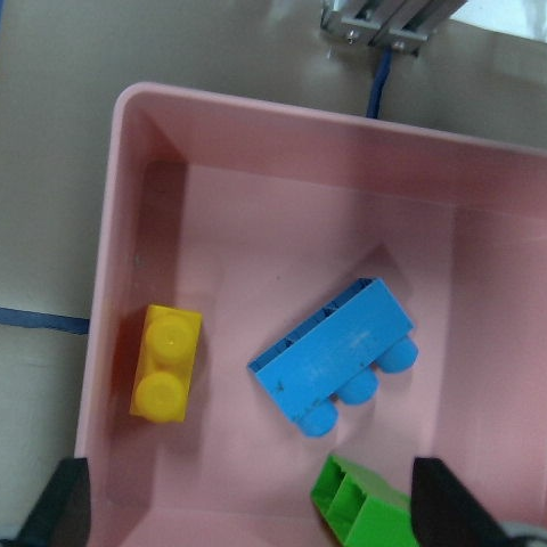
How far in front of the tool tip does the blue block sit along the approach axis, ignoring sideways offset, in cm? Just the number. 15.1
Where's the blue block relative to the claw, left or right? right
